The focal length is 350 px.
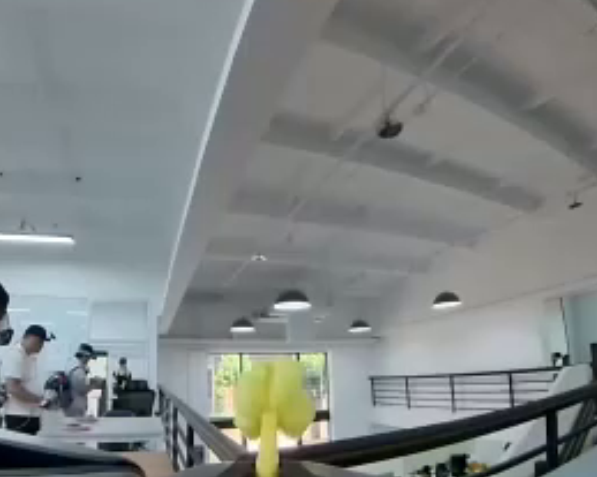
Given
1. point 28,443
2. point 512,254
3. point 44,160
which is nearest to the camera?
point 28,443

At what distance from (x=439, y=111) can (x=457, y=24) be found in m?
1.111

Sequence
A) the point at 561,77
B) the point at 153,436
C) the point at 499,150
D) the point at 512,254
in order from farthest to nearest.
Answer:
the point at 512,254
the point at 499,150
the point at 561,77
the point at 153,436

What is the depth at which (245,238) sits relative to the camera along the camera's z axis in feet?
17.916

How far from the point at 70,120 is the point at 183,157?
126.4 centimetres

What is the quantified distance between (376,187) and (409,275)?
11.037 feet

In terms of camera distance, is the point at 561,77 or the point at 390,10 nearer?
the point at 390,10

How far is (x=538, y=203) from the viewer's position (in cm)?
545.1

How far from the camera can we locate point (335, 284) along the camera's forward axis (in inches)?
277.87

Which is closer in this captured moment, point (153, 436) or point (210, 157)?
point (210, 157)

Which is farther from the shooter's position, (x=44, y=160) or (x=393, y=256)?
(x=393, y=256)

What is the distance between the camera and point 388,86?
3.186 metres

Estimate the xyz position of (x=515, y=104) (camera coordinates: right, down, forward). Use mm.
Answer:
(2242, -1425, 3299)

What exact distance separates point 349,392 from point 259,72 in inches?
261.52

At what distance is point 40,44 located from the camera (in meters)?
2.182

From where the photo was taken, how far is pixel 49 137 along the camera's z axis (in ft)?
10.258

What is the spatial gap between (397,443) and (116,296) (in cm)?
500.7

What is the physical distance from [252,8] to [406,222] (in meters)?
5.264

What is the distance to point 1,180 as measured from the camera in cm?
351.5

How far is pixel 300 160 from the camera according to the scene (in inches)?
163.03

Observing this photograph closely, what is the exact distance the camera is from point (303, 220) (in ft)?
16.547

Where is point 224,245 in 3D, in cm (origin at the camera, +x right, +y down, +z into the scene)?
(-116.5, 9.9, 542.4)

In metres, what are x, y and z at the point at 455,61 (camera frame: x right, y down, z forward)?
(1.364, -1.560, 2.822)
